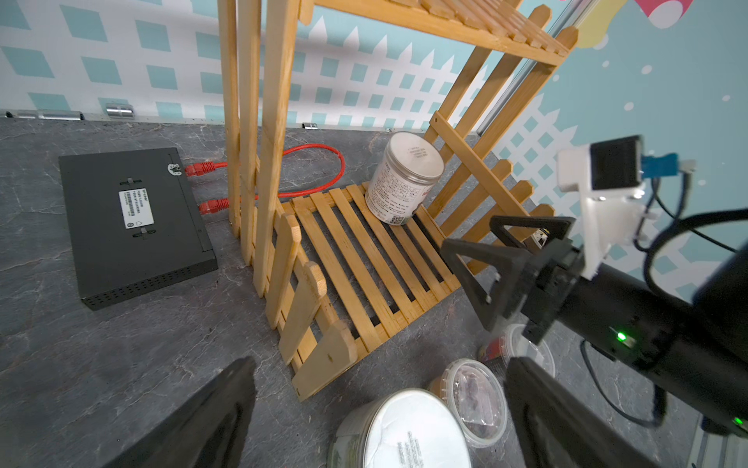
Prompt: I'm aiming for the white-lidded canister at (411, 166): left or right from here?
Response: right

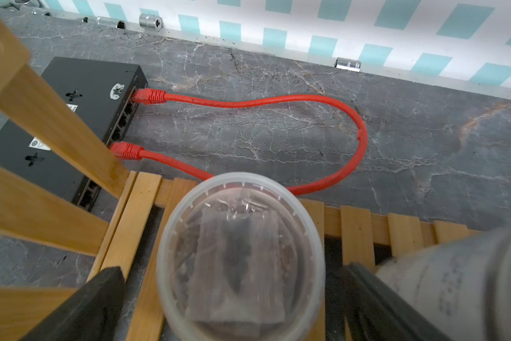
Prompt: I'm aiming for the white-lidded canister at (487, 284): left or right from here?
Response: right

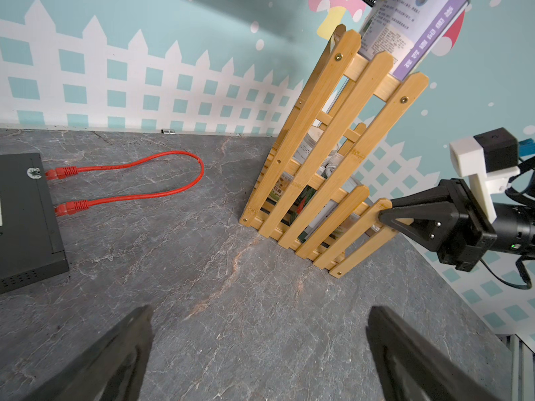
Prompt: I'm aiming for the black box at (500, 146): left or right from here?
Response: right

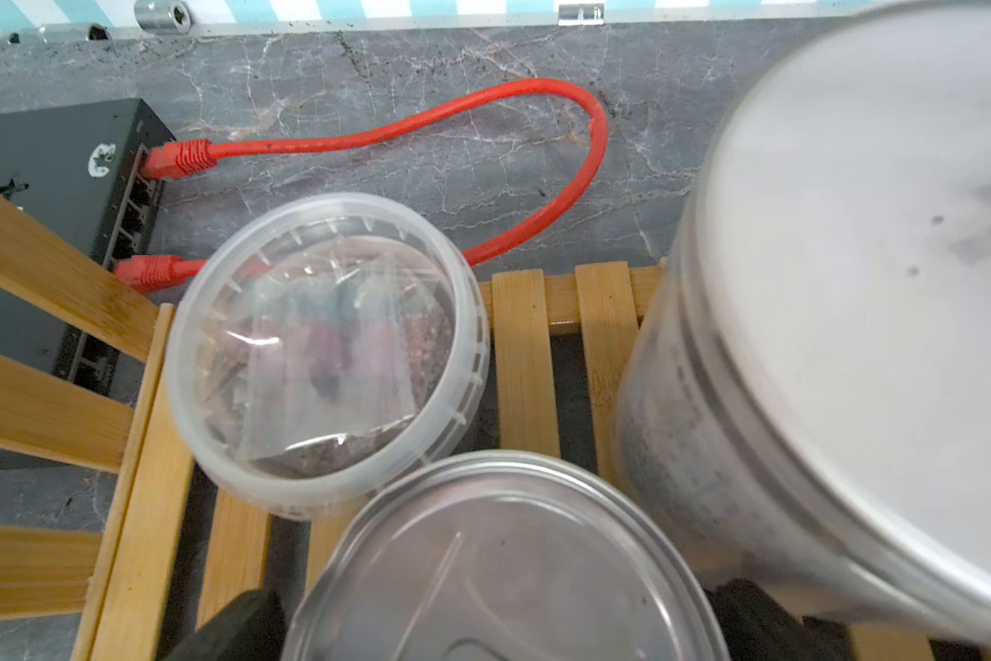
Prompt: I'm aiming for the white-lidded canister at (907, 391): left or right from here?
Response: right

